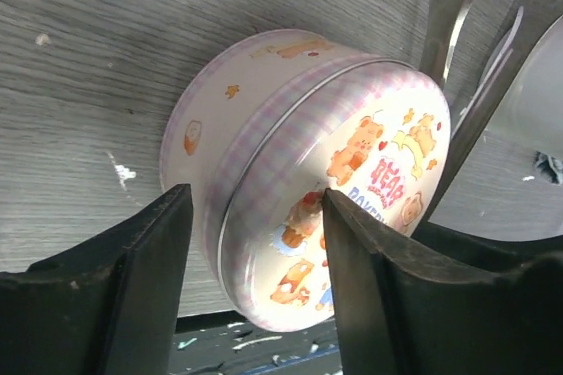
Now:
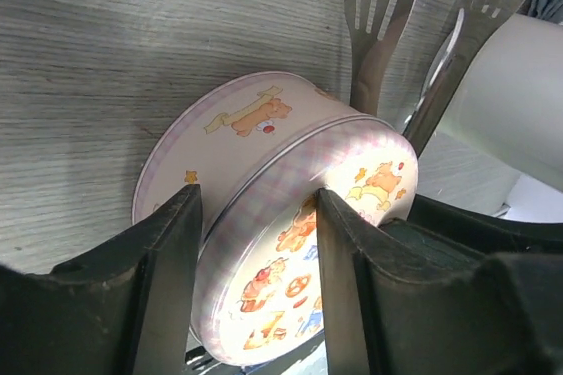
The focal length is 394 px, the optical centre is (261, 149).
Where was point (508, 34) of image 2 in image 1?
out of view
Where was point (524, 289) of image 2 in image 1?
on the gripper
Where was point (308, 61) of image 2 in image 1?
[390, 12]
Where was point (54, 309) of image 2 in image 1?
on the gripper
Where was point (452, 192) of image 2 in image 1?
[493, 219]
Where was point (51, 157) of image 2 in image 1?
[180, 25]
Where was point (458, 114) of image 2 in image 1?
[515, 104]
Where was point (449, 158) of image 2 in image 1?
[494, 175]
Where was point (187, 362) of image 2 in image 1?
[228, 325]
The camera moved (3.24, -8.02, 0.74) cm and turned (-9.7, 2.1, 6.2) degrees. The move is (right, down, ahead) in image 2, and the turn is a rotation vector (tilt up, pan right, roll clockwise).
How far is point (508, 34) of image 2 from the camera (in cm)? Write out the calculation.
Match in image 1: out of view, so can't triangulate
Depth ≈ 26.6 cm
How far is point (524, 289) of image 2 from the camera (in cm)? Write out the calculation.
Match in image 1: it moves with the camera, so can't triangulate
Depth ≈ 3.6 cm
